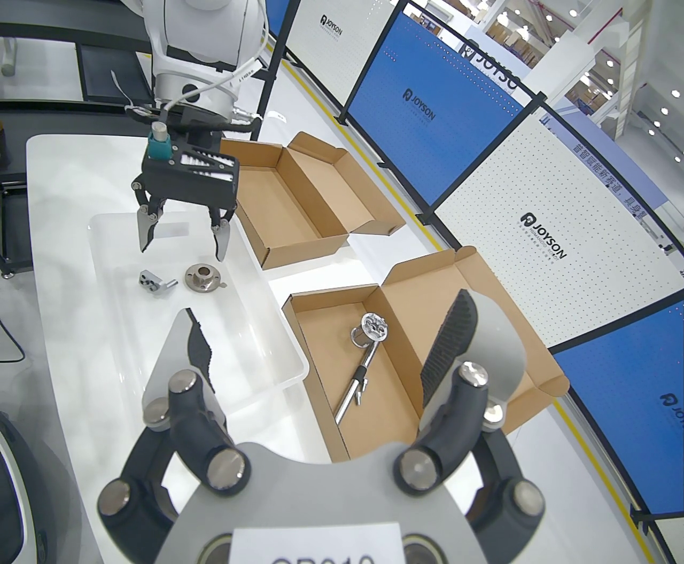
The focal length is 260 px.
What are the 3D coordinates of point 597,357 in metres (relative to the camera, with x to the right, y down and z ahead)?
(1.799, 0.520, 1.621)

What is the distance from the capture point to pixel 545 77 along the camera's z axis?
2.158 meters

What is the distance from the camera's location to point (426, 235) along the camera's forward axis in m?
2.080

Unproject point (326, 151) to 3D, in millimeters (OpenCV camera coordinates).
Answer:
(-21, -387, 765)

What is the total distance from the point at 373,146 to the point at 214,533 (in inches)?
109.53

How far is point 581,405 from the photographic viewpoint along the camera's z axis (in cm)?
171.9

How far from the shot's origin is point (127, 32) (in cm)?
56.5

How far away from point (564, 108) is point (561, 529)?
3.242 m

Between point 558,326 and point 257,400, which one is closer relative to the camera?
point 257,400

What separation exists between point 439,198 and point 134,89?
213.7 centimetres

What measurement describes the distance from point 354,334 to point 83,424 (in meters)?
0.391

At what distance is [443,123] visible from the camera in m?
2.009

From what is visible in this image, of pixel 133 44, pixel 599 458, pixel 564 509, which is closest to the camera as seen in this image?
pixel 133 44

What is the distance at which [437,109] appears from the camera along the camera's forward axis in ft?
6.584

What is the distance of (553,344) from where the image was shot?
1.787 meters

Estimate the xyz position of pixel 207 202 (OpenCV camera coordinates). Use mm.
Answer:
(-102, -63, 206)

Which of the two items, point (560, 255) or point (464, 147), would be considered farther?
point (464, 147)

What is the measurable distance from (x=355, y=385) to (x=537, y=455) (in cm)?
167.8

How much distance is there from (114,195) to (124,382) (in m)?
0.319

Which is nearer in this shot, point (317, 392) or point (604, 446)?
point (317, 392)

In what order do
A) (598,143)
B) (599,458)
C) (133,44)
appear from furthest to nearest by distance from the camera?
1. (598,143)
2. (599,458)
3. (133,44)

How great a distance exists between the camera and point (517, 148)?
1716 millimetres

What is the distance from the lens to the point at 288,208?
2.038 ft
